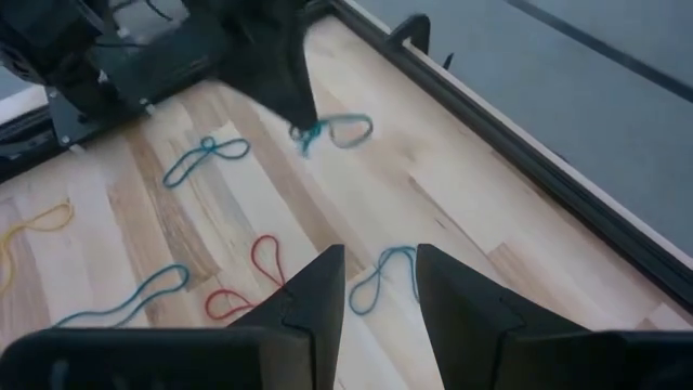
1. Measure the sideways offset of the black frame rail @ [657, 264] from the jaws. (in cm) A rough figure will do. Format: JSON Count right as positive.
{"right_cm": 26}
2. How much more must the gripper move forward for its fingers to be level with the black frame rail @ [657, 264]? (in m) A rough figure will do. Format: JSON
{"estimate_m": 0.17}
